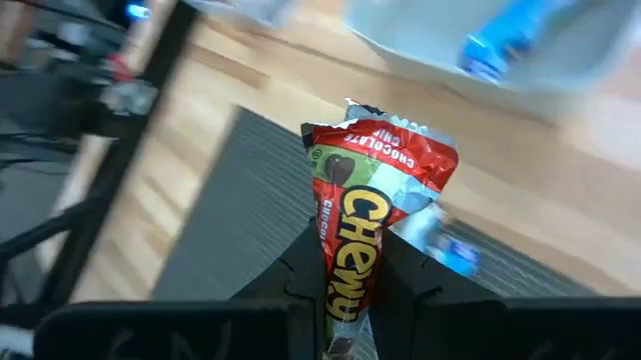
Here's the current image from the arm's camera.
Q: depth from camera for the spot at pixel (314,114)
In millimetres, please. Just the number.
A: 376
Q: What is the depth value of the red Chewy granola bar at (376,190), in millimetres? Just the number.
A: 75
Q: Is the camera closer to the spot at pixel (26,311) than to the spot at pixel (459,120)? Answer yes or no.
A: No
